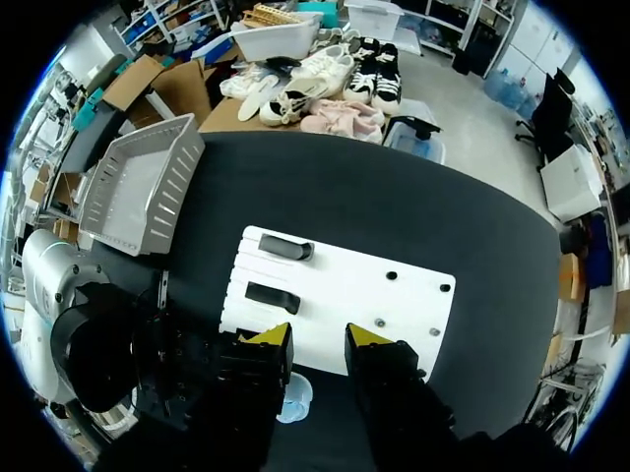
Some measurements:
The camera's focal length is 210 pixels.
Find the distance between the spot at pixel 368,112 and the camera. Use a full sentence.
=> Relative to the camera, the spot at pixel 368,112 sits at a depth of 0.528 m.
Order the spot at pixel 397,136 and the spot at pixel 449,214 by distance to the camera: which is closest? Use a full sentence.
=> Between the spot at pixel 397,136 and the spot at pixel 449,214, the one that comes first in depth is the spot at pixel 449,214.
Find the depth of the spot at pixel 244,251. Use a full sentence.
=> The distance from the camera to the spot at pixel 244,251 comes out to 0.266 m.
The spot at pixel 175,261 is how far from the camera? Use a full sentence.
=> The spot at pixel 175,261 is at a depth of 0.278 m.
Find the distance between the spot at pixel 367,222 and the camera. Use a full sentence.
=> The estimated depth of the spot at pixel 367,222 from the camera is 0.271 m.
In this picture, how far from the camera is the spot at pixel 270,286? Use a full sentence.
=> The range from the camera to the spot at pixel 270,286 is 0.255 m.
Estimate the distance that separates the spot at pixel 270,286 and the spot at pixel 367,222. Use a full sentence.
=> Measured point to point, the spot at pixel 270,286 and the spot at pixel 367,222 are 0.152 m apart.
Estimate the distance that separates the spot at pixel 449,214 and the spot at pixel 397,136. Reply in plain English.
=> Straight-line distance, the spot at pixel 449,214 to the spot at pixel 397,136: 0.851 m.
